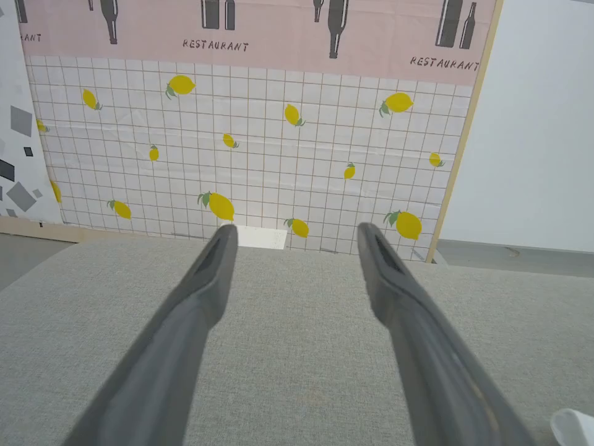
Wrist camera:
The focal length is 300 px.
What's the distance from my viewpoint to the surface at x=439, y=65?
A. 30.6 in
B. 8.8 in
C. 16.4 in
A. 30.6 in
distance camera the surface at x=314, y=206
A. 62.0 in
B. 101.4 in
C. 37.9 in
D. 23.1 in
C. 37.9 in
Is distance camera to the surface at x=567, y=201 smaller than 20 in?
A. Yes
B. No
B. No
